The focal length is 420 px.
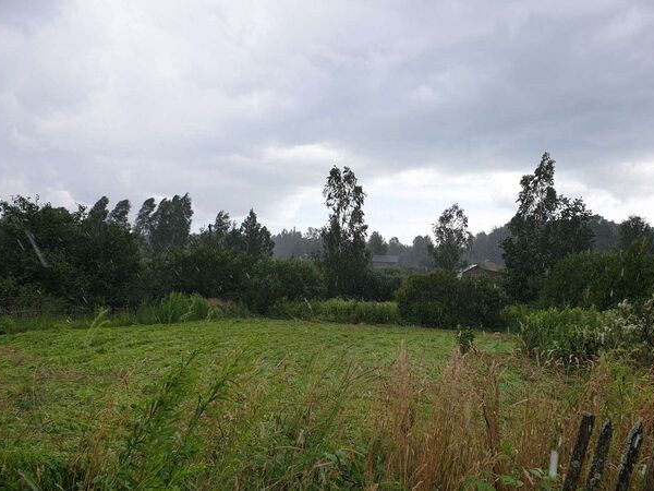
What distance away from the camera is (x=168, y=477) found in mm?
1723

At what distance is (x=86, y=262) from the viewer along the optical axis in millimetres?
14249

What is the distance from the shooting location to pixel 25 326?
32.2 ft

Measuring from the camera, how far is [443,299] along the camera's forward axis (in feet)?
47.8

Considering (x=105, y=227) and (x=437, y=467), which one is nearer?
(x=437, y=467)

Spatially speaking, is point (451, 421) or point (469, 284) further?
point (469, 284)

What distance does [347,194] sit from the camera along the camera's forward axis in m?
21.6

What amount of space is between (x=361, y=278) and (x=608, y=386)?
16945 millimetres

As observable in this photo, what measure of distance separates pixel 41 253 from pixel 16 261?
0.71 metres

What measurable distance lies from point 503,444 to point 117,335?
8393mm

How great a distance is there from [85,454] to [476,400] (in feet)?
6.57

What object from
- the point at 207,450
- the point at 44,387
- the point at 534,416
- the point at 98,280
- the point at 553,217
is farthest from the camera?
the point at 553,217

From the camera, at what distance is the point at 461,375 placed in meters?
2.39

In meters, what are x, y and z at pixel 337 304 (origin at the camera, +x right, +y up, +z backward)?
(0.36, -2.09, -14.95)

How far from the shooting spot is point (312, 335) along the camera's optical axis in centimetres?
966

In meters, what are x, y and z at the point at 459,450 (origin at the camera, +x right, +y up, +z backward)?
(0.66, -1.01, -2.12)

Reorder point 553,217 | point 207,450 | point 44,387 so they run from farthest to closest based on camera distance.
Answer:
point 553,217 → point 44,387 → point 207,450

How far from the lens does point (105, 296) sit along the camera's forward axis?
556 inches

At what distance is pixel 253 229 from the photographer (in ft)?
99.2

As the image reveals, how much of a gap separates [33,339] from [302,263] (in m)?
10.1

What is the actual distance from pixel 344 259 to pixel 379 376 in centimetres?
1731

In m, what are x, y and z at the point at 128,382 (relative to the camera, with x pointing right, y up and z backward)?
(-1.07, -0.74, -2.27)

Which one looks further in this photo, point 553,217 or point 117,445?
point 553,217
